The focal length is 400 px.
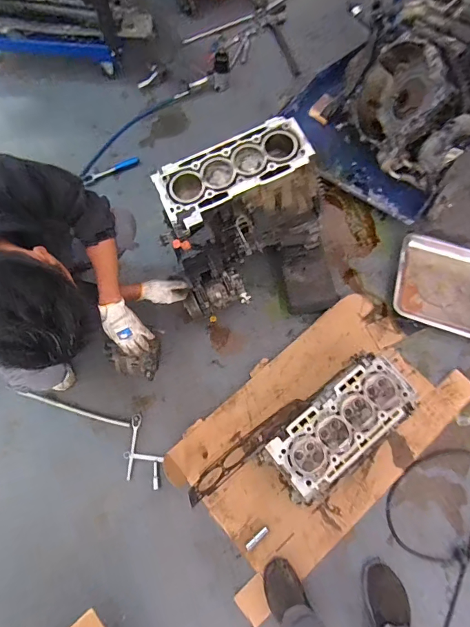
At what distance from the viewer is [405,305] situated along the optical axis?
4.735 feet

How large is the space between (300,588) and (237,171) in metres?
1.176

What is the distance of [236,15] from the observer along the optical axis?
206.8 cm

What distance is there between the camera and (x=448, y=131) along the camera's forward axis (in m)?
1.135

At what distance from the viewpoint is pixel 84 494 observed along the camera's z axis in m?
1.276

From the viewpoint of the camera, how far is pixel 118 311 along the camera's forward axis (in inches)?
43.89

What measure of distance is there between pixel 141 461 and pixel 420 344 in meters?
1.011

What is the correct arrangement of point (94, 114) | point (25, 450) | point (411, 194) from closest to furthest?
point (25, 450), point (411, 194), point (94, 114)

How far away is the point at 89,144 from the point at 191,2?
905 mm

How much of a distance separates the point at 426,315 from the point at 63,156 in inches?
65.26

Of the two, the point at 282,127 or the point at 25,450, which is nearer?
the point at 282,127

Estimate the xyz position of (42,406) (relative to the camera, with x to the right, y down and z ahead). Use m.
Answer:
(-0.653, 0.314, 1.349)

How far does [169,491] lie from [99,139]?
154.8 centimetres

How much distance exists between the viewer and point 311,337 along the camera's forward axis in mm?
1407

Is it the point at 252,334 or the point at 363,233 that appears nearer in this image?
the point at 252,334

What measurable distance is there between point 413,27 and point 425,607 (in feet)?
5.868

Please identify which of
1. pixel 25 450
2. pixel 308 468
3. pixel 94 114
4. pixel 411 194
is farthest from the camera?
pixel 94 114

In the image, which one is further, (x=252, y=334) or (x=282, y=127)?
(x=252, y=334)

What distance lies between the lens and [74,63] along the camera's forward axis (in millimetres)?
1863

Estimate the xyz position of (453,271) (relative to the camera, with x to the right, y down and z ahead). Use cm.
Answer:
(84.4, -16.1, 153.9)

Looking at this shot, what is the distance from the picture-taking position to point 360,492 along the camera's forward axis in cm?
122.7

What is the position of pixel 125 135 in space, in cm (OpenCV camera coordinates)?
(-47.3, -76.6, 171.1)

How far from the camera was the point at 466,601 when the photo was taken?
112.8 cm
